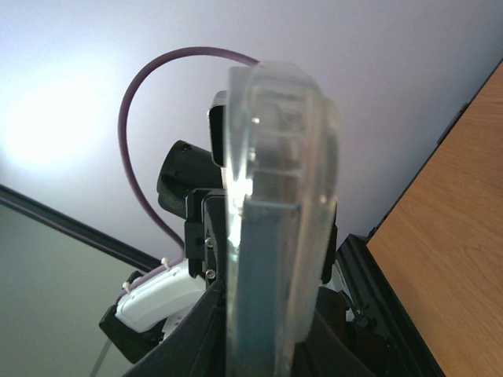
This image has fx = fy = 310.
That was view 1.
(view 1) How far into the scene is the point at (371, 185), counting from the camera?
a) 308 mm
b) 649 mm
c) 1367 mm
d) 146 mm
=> b
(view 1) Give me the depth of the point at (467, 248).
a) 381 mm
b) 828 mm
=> a
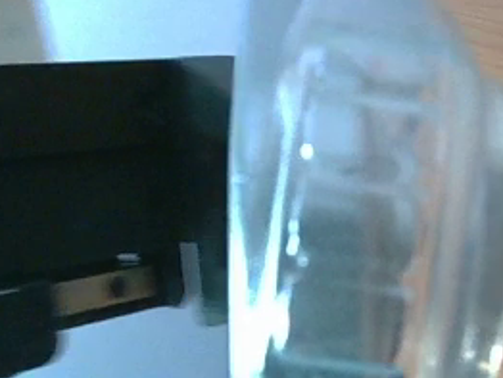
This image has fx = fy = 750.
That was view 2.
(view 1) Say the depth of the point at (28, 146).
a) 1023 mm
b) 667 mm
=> b
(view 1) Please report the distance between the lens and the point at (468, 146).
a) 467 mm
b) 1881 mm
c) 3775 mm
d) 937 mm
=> a
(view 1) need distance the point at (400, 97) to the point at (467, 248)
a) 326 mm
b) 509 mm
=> a
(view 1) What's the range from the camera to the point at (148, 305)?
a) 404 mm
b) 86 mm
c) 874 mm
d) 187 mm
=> a
